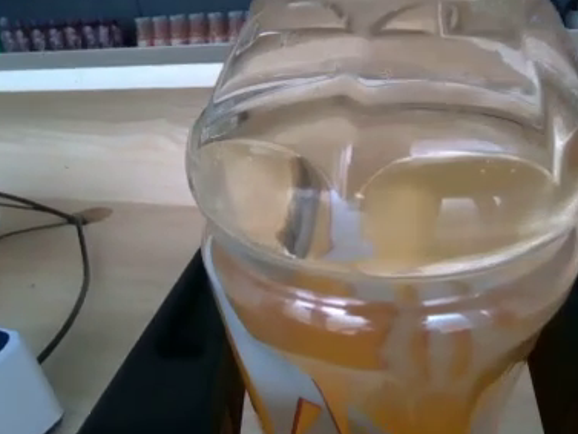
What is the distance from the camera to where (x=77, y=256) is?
1.745 ft

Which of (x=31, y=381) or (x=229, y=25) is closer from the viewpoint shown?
(x=31, y=381)

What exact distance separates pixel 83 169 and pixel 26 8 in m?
1.98

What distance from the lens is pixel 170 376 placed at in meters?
0.08

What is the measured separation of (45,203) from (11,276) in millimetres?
185

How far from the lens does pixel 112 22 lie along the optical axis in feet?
6.90

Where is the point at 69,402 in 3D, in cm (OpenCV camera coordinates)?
(-14.0, 12.1, 34.2)

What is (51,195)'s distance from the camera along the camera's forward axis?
68.9 centimetres

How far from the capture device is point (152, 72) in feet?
1.45

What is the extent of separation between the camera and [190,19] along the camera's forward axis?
6.433 feet

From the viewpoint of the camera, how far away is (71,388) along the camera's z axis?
1.165 feet

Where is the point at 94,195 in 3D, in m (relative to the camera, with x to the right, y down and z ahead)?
(-0.242, -0.027, 0.666)

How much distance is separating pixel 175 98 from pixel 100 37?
1.69 metres

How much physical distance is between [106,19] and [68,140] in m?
1.76

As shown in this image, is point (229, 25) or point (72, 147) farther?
point (229, 25)

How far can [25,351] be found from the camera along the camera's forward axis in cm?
29.3

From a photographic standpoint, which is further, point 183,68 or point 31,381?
point 183,68
